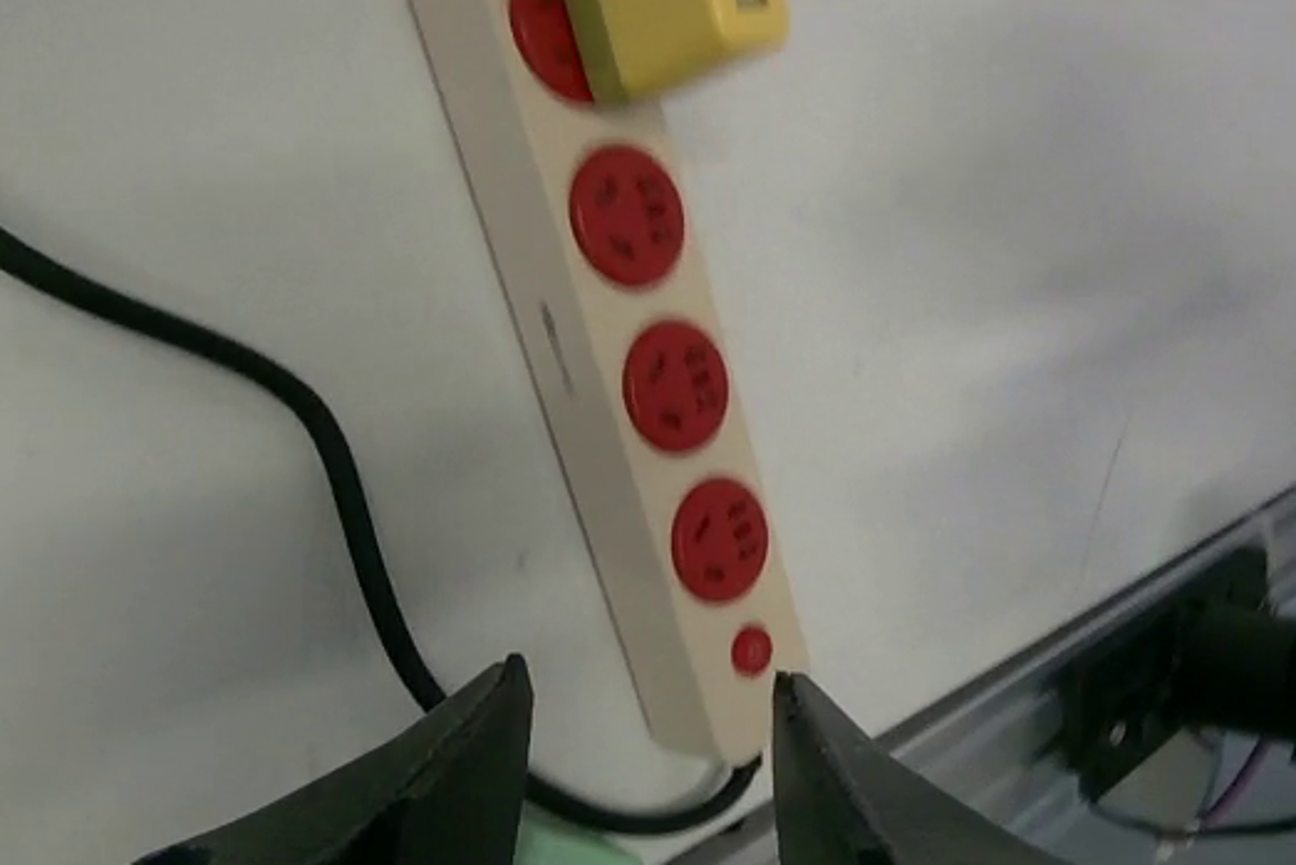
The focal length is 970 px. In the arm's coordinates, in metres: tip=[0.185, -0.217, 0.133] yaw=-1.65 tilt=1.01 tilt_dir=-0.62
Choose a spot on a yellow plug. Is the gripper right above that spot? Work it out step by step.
Yellow plug: pixel (650, 28)
Spot straight below the gripper: (368, 618)
Error right in the picture: about 0.042 m
Error up in the picture: about 0.133 m
Picture right, in the arm's axes = (cos(yaw), sin(yaw)) = (cos(-1.65), sin(-1.65)) = (-0.079, -0.997)
Picture up, in the arm's axes = (-sin(yaw), cos(yaw)) = (0.997, -0.079)
Move = error right * picture right + error up * picture up = 0.042 * (-0.079, -0.997) + 0.133 * (0.997, -0.079) = (0.129, -0.052) m
Target = tip + move = (0.185, -0.217) + (0.129, -0.052) = (0.314, -0.269) m
Distance to move = sqrt(0.129^2 + (-0.052)^2) = 0.139 m
Lined up (within 0.02 m)? 0.139 >= 0.02, so no
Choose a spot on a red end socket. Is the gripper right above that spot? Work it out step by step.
Red end socket: pixel (722, 524)
Spot straight below the gripper: (368, 618)
Error right in the picture: about 0.091 m
Error up in the picture: about 0.023 m
Picture right, in the arm's axes = (cos(yaw), sin(yaw)) = (cos(-1.65), sin(-1.65)) = (-0.079, -0.997)
Picture up, in the arm's axes = (-sin(yaw), cos(yaw)) = (0.997, -0.079)
Move = error right * picture right + error up * picture up = 0.091 * (-0.079, -0.997) + 0.023 * (0.997, -0.079) = (0.016, -0.093) m
Target = tip + move = (0.185, -0.217) + (0.016, -0.093) = (0.201, -0.310) m
Distance to move = sqrt(0.016^2 + (-0.093)^2) = 0.094 m
Lined up (within 0.02 m)? 0.094 >= 0.02, so no
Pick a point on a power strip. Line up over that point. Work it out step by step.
Power strip: pixel (573, 182)
Spot straight below the gripper: (368, 618)
Error right in the picture: about 0.040 m
Error up in the picture: about 0.105 m
Picture right, in the arm's axes = (cos(yaw), sin(yaw)) = (cos(-1.65), sin(-1.65)) = (-0.079, -0.997)
Picture up, in the arm's axes = (-sin(yaw), cos(yaw)) = (0.997, -0.079)
Move = error right * picture right + error up * picture up = 0.040 * (-0.079, -0.997) + 0.105 * (0.997, -0.079) = (0.102, -0.048) m
Target = tip + move = (0.185, -0.217) + (0.102, -0.048) = (0.287, -0.265) m
Distance to move = sqrt(0.102^2 + (-0.048)^2) = 0.113 m
Already lined up (within 0.02 m)? 0.113 >= 0.02, so no
